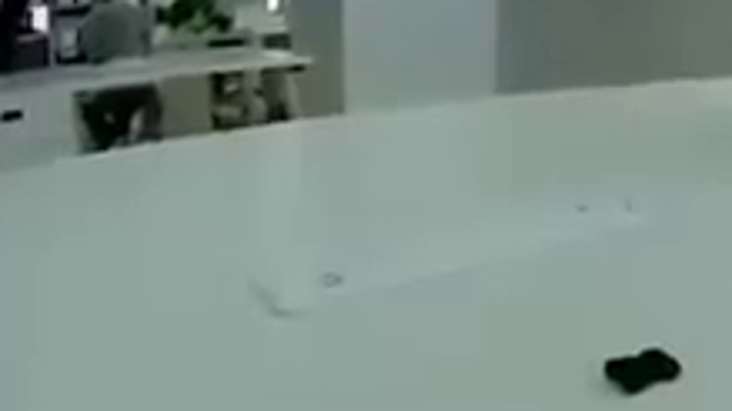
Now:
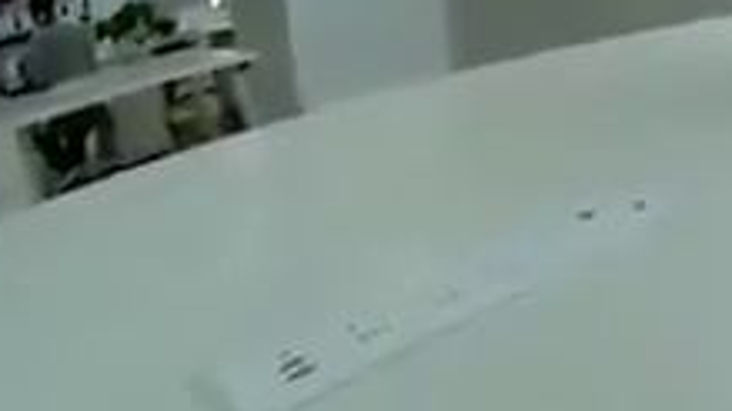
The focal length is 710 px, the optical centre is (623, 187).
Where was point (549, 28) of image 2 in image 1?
[594, 72]
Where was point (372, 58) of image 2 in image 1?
[420, 78]
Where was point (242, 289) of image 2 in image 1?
[288, 231]
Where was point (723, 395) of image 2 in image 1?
[654, 337]
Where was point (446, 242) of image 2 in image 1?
[462, 218]
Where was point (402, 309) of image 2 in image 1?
[418, 257]
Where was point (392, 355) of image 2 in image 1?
[405, 285]
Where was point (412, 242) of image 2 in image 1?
[435, 215]
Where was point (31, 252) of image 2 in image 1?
[97, 186]
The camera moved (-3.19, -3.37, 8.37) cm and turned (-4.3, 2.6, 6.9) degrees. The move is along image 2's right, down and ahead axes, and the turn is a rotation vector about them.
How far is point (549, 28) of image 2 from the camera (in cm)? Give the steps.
Match in image 1: (594, 72)
Lens distortion: small
Without the rotation = (594, 72) rotated by (4.3, -2.6, -6.9) degrees = (544, 23)
Disparity in x = 544 - 549 = -5 px, too small to triangulate
Depth ~ 309.5 cm
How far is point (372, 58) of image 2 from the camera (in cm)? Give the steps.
Match in image 1: (420, 78)
Lens distortion: too large to triangulate
Depth ~ 233.8 cm
